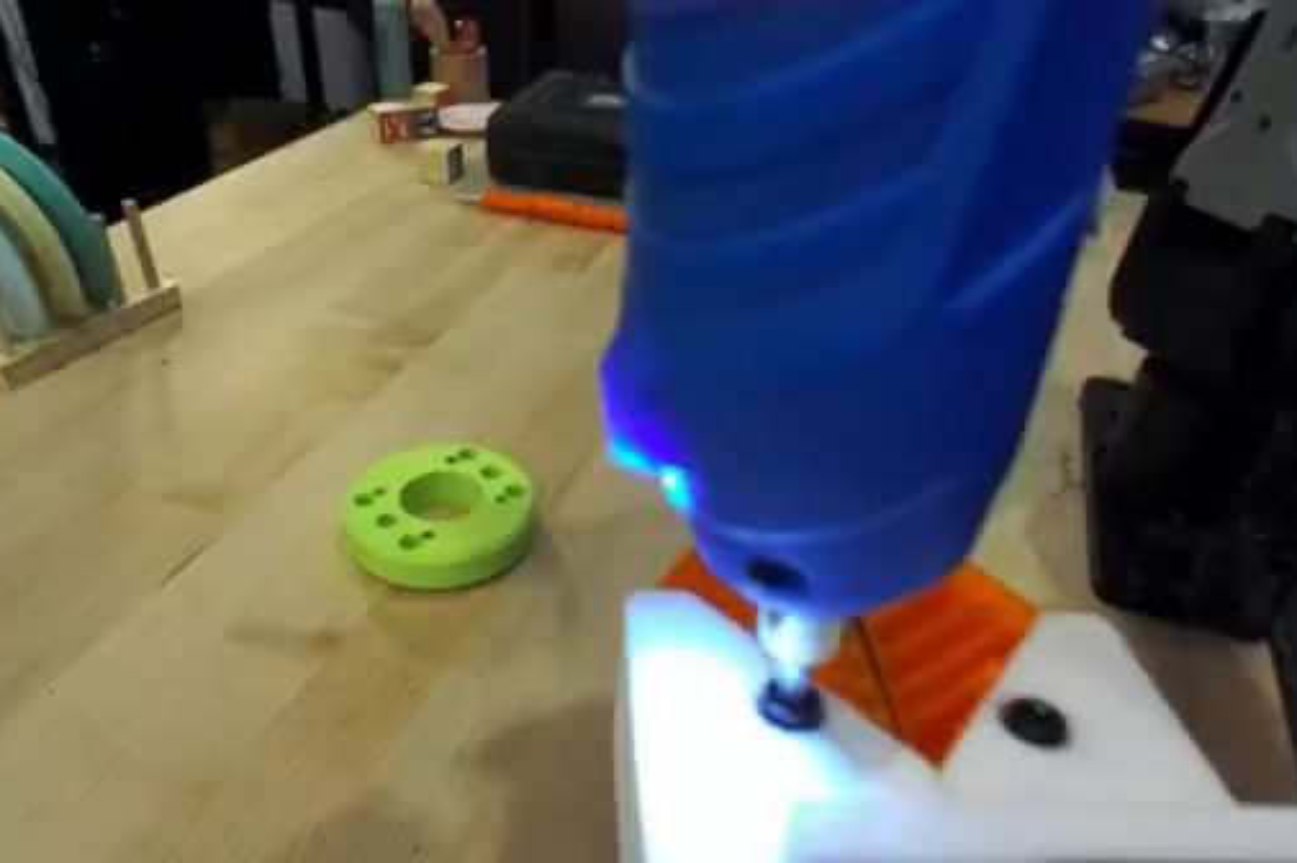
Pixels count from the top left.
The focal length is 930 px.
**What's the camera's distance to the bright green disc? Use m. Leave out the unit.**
0.452

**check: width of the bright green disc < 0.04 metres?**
No

